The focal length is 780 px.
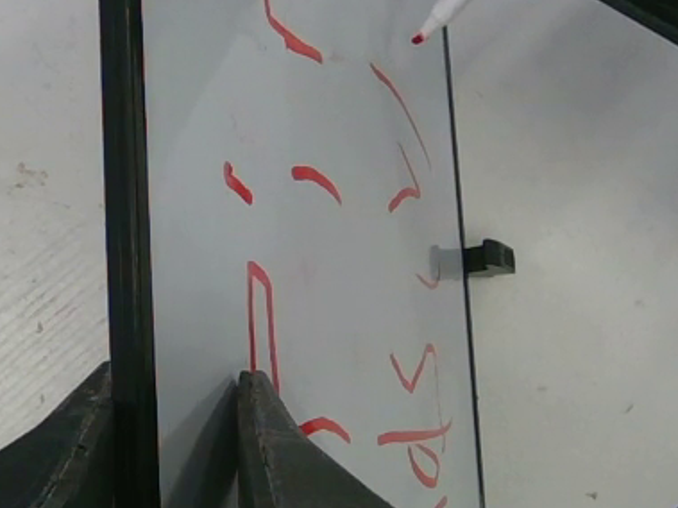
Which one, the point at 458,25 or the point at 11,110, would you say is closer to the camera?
the point at 11,110

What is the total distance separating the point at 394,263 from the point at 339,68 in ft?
0.24

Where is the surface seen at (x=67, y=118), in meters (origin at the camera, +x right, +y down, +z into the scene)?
(-0.133, -0.067, 0.367)

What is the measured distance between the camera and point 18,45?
1.198 feet

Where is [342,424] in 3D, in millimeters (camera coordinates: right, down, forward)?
(0, 46, 210)

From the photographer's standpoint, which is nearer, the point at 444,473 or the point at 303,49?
the point at 303,49

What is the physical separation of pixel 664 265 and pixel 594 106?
0.314 ft

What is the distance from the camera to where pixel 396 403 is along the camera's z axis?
26.4 centimetres

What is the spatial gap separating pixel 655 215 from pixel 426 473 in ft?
0.80

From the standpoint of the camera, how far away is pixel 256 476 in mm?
93

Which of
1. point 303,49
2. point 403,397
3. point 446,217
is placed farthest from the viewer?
point 446,217

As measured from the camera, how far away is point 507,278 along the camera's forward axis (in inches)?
16.88

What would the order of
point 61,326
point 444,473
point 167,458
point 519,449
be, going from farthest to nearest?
point 519,449 > point 61,326 > point 444,473 > point 167,458

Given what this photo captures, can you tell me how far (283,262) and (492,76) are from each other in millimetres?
294

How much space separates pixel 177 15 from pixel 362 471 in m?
0.13

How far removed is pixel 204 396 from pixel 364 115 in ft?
0.49

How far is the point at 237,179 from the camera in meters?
0.16

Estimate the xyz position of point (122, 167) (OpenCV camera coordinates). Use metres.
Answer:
(-0.036, -0.014, 0.126)

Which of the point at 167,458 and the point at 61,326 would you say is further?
the point at 61,326

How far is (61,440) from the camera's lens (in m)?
0.10

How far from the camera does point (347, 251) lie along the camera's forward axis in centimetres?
23.2

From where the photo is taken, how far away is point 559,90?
45.6 centimetres

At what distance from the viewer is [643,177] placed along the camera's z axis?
18.25 inches
